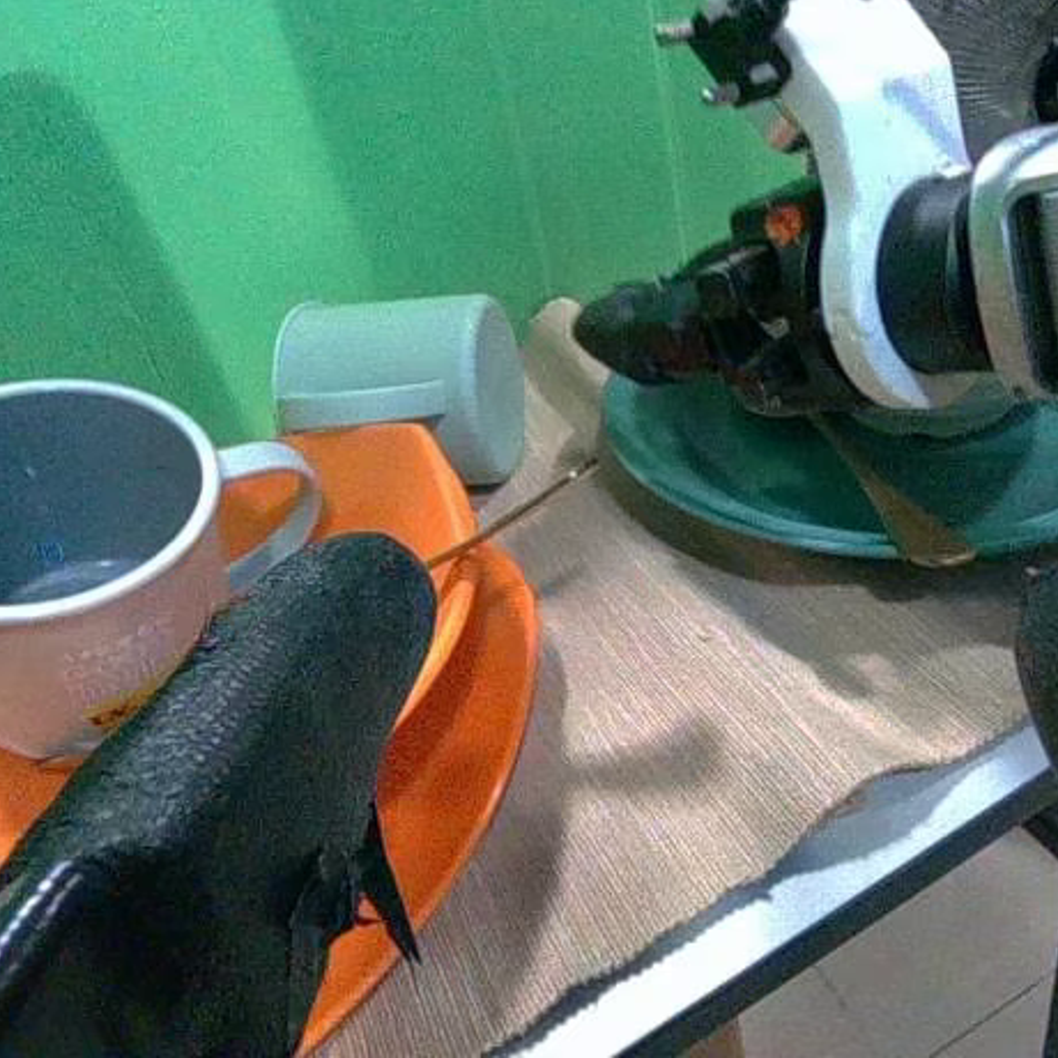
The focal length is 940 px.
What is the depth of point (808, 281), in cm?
23.1
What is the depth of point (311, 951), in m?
0.072
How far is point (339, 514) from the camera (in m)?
0.302
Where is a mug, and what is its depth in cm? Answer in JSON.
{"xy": [65, 573], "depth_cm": 28.1}
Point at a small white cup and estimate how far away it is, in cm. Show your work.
Location: (433, 362)
Endpoints: (274, 389), (523, 389)
Size in the image = 523 − 274 = 249 px
Real size ≈ 9.7 cm
Distance = focal length × real size ÷ size in the image = 940 × 9.7 ÷ 249 = 36.6 cm
